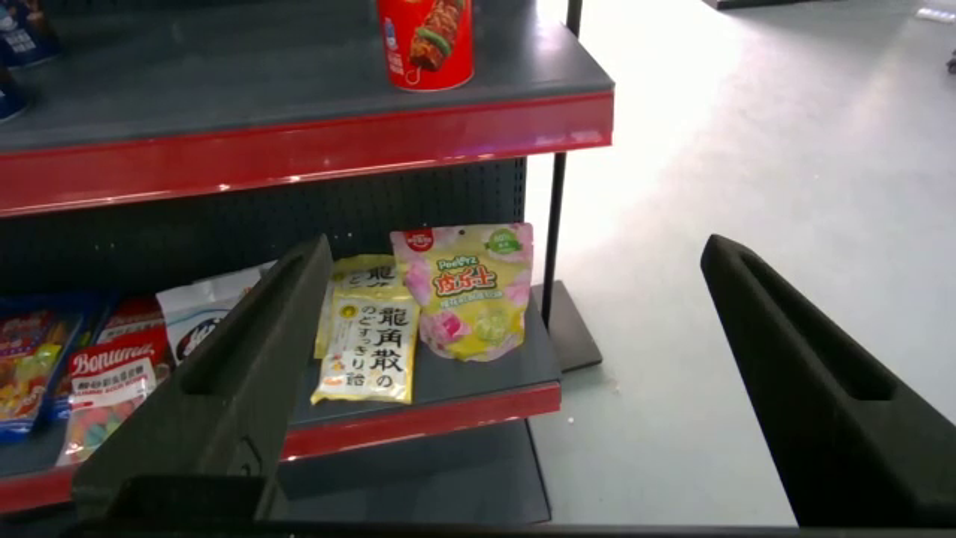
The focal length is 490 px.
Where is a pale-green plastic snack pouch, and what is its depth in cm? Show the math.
Location: (466, 292)
Endpoints: (413, 295), (530, 290)
Apparent size = √((530 − 413)² + (295 − 290)²) = 117 px
True size ≈ 15.4 cm
Distance from the camera = focal length × true size ÷ apparent size = 490 × 15.4 ÷ 117 = 64.5 cm
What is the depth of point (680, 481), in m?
1.144
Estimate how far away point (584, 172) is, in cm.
200.5
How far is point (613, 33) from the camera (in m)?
2.990
